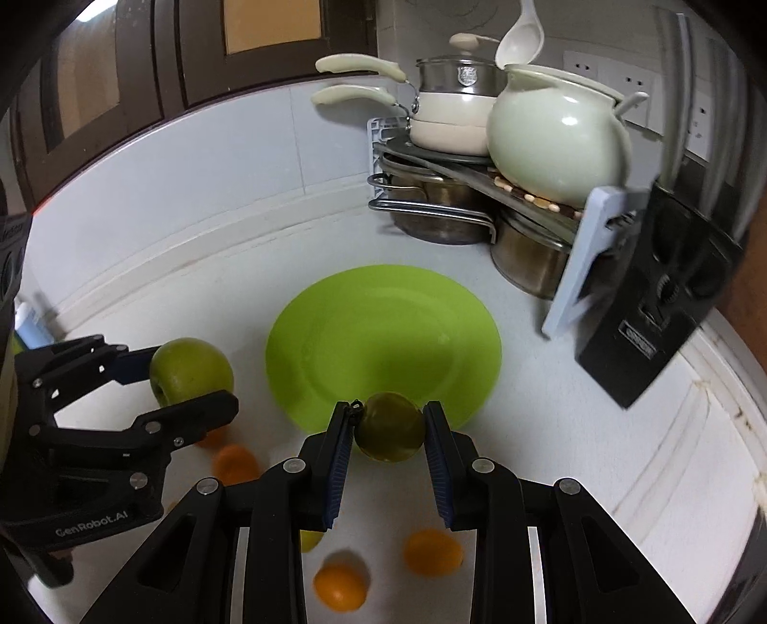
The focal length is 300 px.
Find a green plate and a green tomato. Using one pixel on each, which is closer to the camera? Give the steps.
Green plate: pixel (363, 332), depth ≈ 29.7 cm
Green tomato: pixel (389, 432), depth ≈ 10.4 cm
Depths: 10.4 < 29.7
Closer: green tomato
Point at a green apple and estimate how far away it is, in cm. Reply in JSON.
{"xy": [187, 369], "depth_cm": 11.5}
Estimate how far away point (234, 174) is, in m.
0.38
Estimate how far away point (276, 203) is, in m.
0.45
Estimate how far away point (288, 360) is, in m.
0.26
